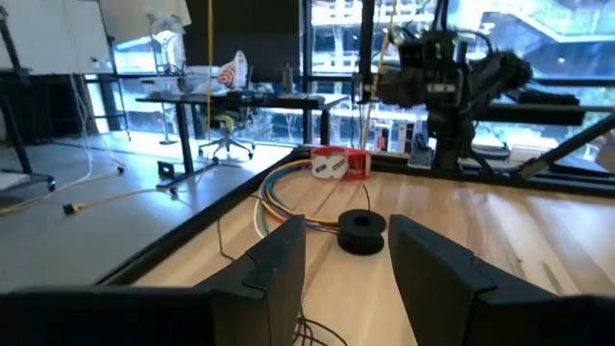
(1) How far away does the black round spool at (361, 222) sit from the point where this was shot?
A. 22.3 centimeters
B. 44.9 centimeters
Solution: B.
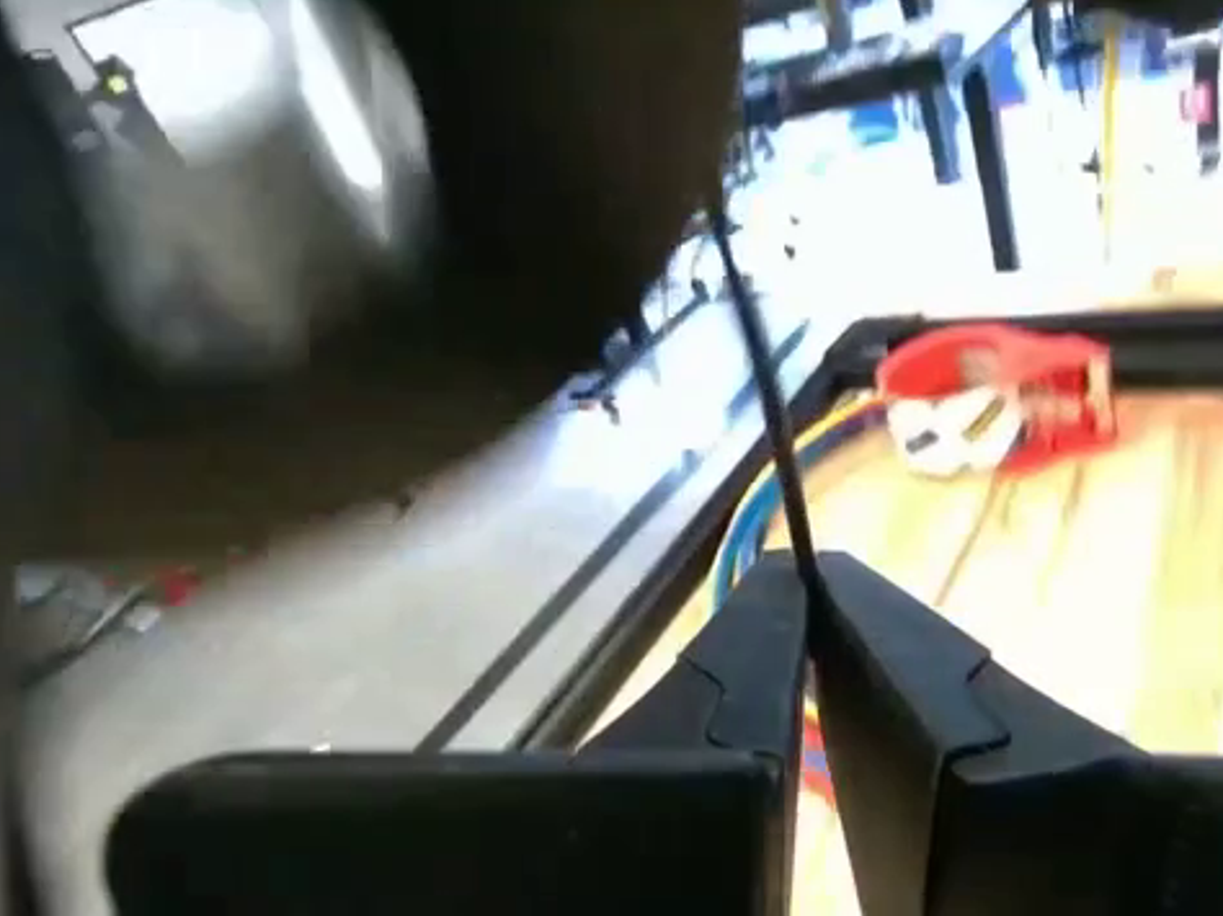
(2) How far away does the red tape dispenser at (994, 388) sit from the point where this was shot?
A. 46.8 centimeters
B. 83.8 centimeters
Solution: A.
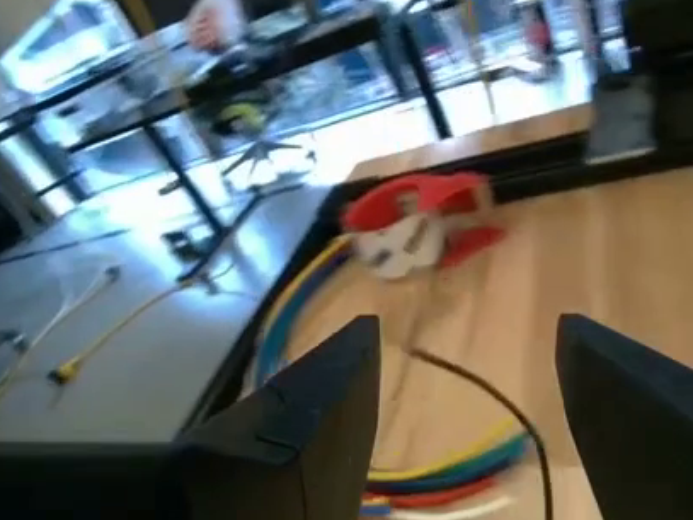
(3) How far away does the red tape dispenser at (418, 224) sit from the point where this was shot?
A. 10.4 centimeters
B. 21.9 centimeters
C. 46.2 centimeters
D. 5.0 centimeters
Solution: C.
